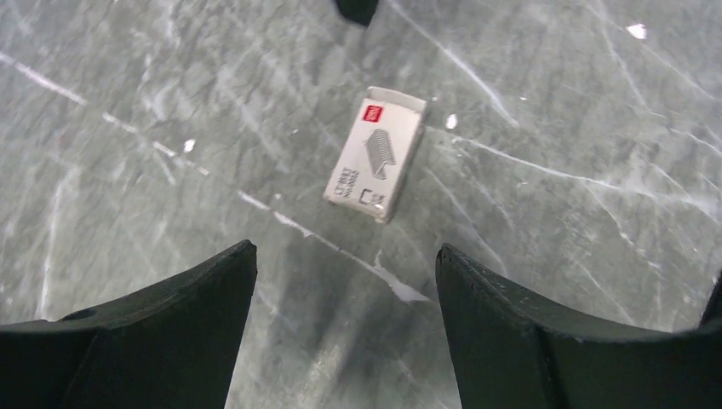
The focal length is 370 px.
Question: Estimate the small white staple box's real width, not how big it looks in the image.
Answer: 0.031m

Question: Say the depth of the small white staple box.
Answer: 0.167m

